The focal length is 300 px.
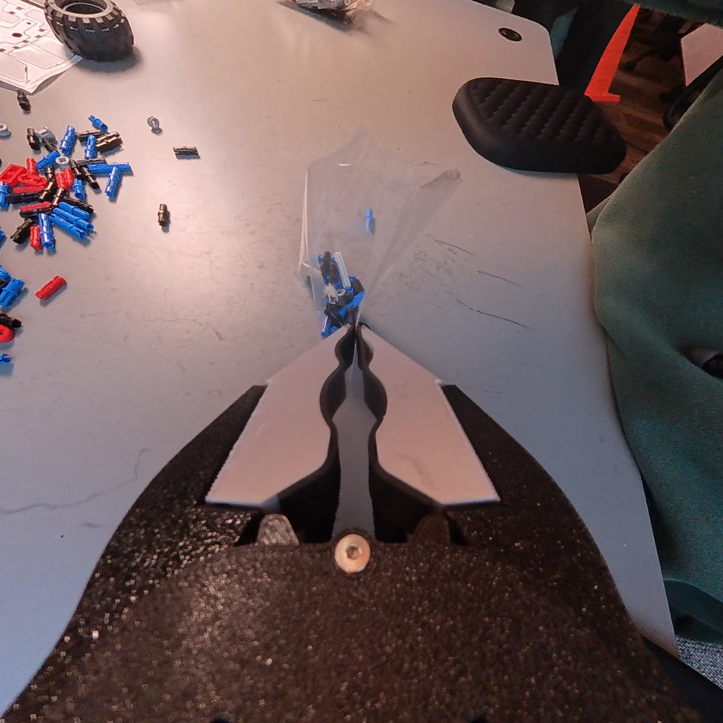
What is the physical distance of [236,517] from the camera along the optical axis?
2.41 inches

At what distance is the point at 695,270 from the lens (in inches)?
7.18

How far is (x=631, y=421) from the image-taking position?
191mm

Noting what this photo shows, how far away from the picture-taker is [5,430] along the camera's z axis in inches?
5.46

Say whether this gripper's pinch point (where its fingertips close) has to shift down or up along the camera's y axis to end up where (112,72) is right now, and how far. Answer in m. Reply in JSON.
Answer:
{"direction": "up", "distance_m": 0.226}

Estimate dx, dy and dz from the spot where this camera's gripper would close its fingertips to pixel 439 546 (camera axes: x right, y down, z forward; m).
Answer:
(0.014, 0.047, -0.099)

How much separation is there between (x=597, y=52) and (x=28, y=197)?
1222 millimetres

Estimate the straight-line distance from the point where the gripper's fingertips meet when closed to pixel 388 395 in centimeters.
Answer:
6.4

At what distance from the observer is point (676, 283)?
0.190 meters

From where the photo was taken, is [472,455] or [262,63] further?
[262,63]

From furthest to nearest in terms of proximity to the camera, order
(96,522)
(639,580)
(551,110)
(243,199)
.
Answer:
(551,110) → (243,199) → (639,580) → (96,522)

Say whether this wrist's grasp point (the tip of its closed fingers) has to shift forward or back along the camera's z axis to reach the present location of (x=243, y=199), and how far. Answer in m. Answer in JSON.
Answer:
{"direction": "forward", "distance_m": 0.068}

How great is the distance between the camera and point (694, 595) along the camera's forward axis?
165mm

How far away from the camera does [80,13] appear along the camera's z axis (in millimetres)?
248

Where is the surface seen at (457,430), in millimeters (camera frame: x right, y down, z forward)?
(26, 19, 82)

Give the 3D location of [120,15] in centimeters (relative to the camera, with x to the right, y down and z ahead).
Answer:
(-19.6, -28.2, 24.7)

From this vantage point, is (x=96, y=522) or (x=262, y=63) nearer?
(x=96, y=522)

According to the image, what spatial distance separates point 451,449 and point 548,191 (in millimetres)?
322

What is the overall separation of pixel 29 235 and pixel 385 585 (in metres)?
0.264

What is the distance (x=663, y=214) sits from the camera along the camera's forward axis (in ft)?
0.664

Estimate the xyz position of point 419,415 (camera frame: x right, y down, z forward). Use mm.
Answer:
(16, 15, 86)

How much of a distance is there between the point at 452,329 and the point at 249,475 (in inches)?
6.63

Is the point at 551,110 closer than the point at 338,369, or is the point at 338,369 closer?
the point at 338,369

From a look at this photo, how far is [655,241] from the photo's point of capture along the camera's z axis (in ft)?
0.677

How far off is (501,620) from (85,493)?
170mm

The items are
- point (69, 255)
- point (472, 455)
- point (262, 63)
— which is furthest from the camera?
point (262, 63)

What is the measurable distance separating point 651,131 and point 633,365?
9.779 feet
